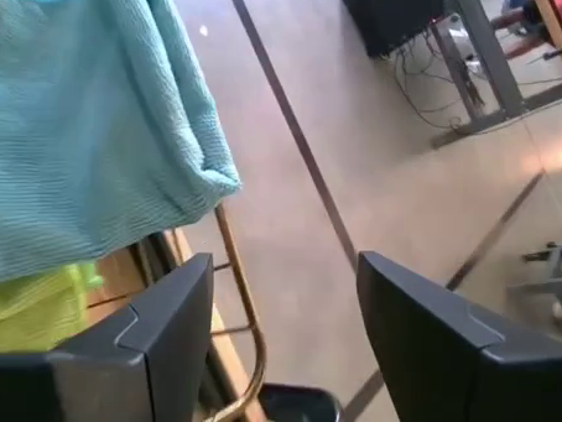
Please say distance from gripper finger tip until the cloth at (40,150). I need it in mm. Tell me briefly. My estimate: 119 mm.
